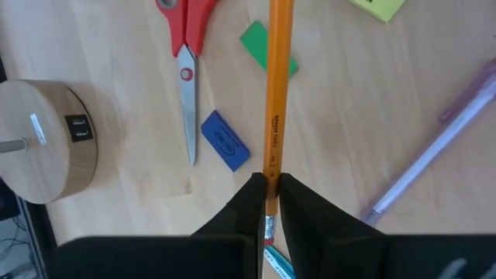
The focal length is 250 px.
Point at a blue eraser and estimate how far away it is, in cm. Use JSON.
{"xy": [218, 132], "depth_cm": 20.4}
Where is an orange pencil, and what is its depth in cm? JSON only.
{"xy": [276, 31], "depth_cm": 7.8}
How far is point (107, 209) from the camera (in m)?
0.285
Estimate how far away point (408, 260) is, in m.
0.036
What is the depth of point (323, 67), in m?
0.170
